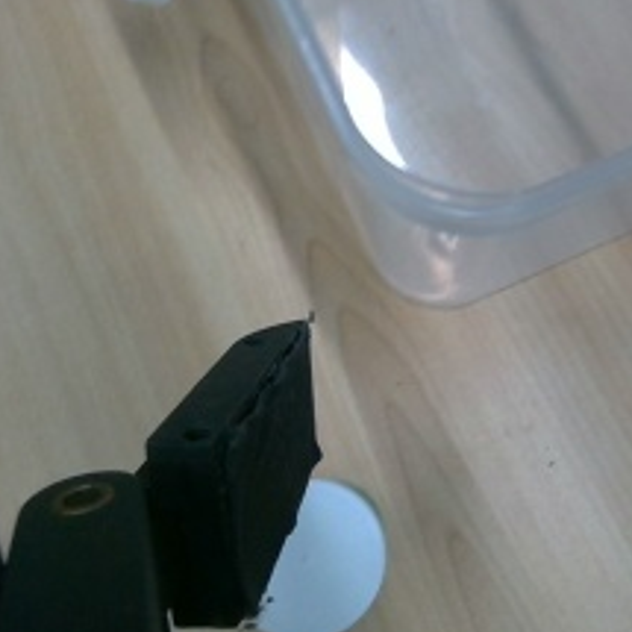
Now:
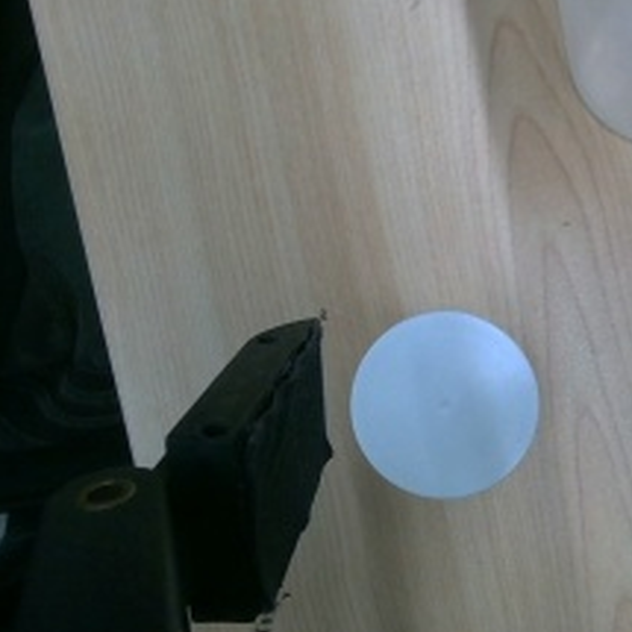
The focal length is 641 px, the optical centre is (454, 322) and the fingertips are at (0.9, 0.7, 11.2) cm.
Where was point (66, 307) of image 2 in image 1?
out of view
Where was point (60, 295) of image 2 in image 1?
out of view
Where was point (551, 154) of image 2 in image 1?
[373, 332]
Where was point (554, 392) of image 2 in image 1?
[424, 525]
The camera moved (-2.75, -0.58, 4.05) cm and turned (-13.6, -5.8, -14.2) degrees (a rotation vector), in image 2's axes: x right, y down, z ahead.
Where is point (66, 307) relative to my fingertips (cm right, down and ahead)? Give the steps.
Same point in image 1: out of view, so can't triangulate
Depth ~ 28.2 cm
Right of the camera = (x - centre x) * depth / focal length = (66 - 454) * 28.2 / 641 = -17.1 cm
Down from the camera = (y - centre y) * depth / focal length = (307 - 322) * 28.2 / 641 = -0.7 cm
From the fingertips = (right, down, depth) - fingertips = (-17.1, -0.7, 28.2) - (0.9, 0.7, 11.2) = (-18.0, -1.4, 17.0) cm
Would closing now pinch that exact spot? no
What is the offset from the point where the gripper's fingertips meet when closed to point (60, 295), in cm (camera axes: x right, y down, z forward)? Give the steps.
Same point in image 1: out of view, so can't triangulate
Depth ~ 27.9 cm
Right of the camera ~ -17.3 cm
Down from the camera ~ -1.2 cm
From the fingertips = (right, down, depth) - fingertips = (-17.3, -1.2, 27.9) - (0.9, 0.7, 11.2) = (-18.2, -1.9, 16.7) cm
Would closing now pinch that exact spot? no
